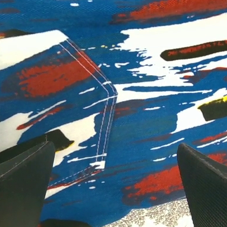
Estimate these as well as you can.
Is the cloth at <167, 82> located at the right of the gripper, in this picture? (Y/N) Y.
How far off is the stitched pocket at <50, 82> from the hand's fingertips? Approximately 85 millimetres.
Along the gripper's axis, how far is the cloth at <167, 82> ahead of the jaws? Approximately 80 millimetres.
